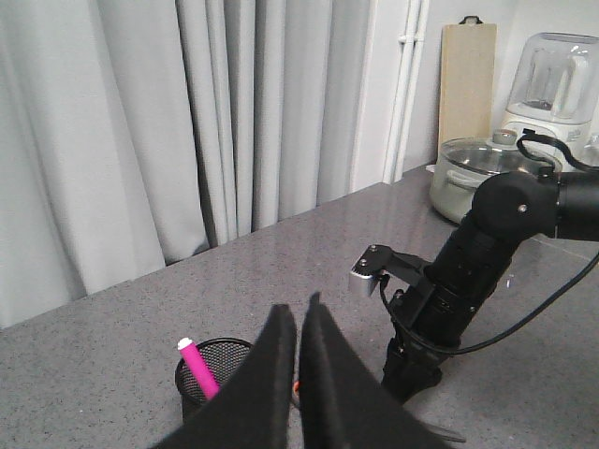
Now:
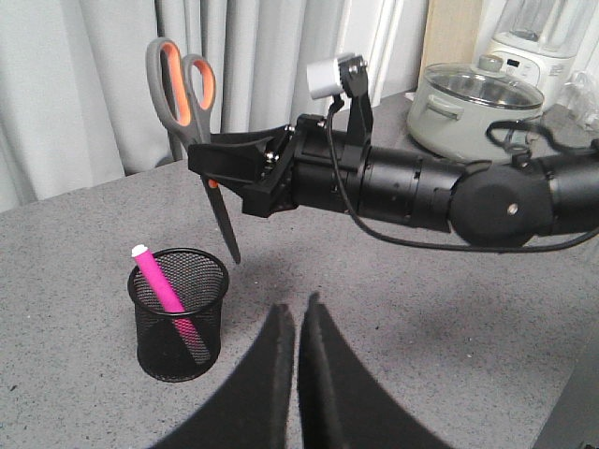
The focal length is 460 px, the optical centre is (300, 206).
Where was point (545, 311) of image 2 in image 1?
[588, 385]
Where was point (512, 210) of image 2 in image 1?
moved
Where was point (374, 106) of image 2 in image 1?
[398, 180]
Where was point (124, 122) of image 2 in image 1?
[165, 215]
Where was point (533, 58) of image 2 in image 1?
[549, 126]
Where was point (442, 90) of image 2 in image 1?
[459, 165]
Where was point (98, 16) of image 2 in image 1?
[143, 127]
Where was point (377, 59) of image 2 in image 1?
[396, 136]
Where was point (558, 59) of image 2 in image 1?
[573, 125]
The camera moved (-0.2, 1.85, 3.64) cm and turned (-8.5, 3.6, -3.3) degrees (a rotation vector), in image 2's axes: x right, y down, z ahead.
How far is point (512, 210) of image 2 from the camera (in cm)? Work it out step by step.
In image 1: it moved, so can't triangulate
Estimated depth ≈ 28.8 cm
